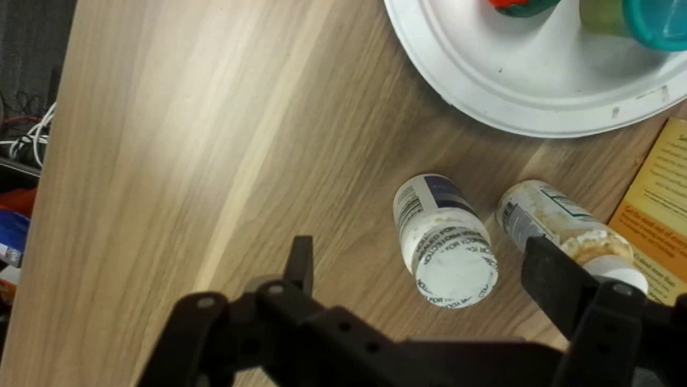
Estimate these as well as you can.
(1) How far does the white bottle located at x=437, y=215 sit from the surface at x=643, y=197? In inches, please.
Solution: Just about 5.6 in.
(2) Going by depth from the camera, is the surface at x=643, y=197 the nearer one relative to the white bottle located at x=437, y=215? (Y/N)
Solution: N
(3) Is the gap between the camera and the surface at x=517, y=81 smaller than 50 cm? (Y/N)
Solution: Y
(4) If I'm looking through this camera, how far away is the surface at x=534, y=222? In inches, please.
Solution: The depth is 8.5 in.
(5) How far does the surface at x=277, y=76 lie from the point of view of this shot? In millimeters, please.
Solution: About 234 mm.
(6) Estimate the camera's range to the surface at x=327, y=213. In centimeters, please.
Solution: It's 26.8 cm away.
